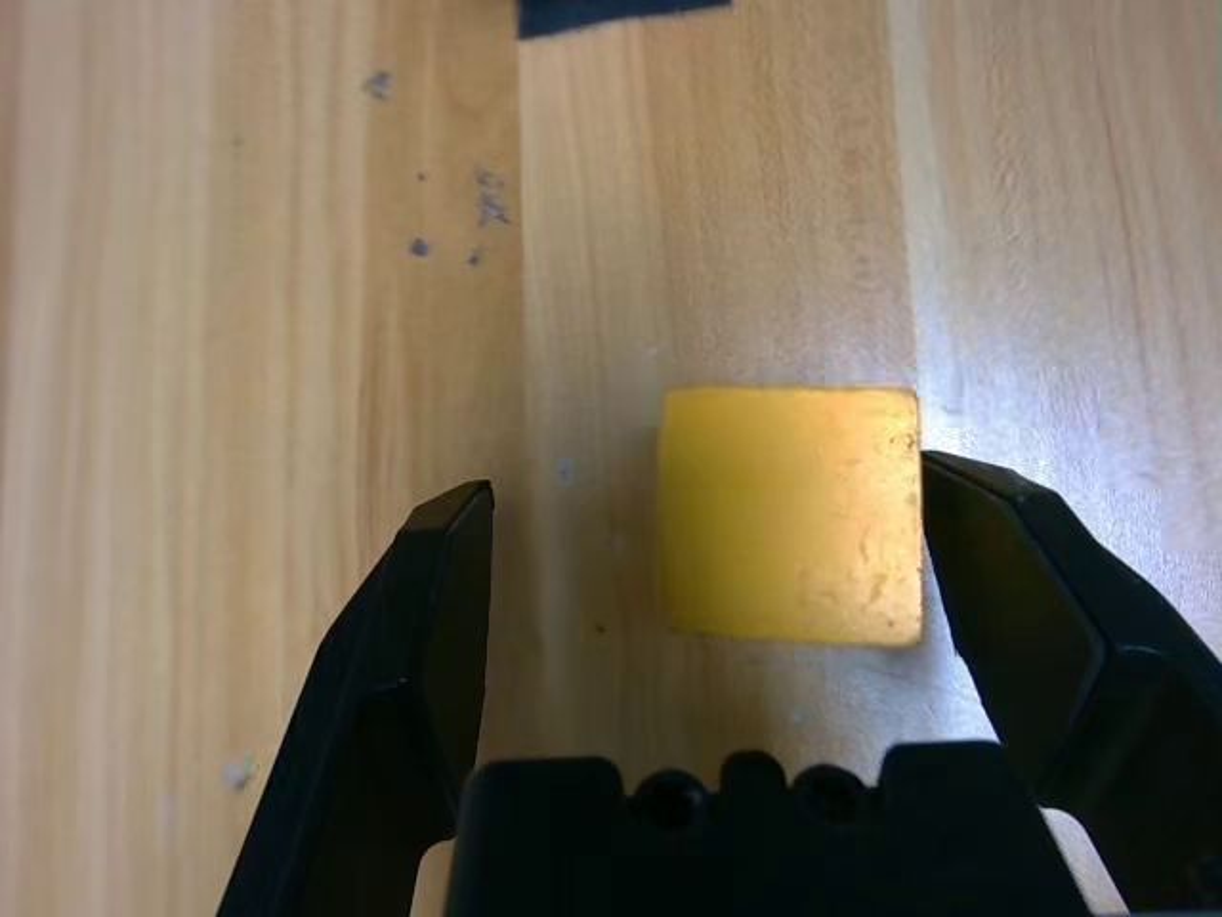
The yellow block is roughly 3.8 cm across.
